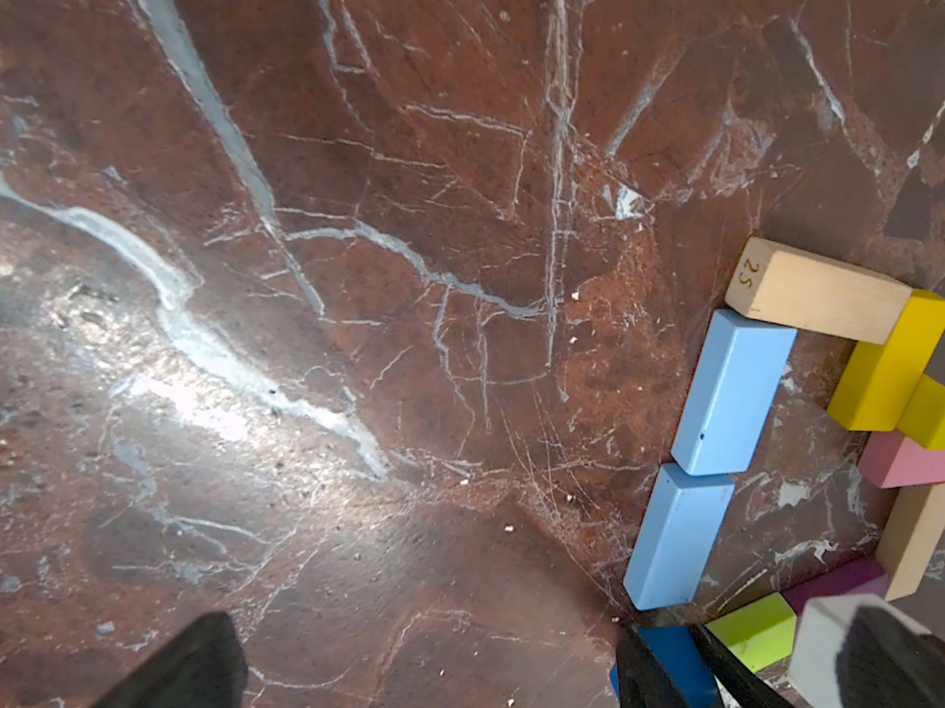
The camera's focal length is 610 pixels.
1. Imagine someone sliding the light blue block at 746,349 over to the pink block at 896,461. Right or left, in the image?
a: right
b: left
a: right
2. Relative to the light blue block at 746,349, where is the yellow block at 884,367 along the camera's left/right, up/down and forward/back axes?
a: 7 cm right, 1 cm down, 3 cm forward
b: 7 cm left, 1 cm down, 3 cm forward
a: 7 cm right, 1 cm down, 3 cm forward
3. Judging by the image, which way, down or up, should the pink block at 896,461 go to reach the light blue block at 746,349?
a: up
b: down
a: up
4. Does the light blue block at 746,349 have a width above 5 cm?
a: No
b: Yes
a: No
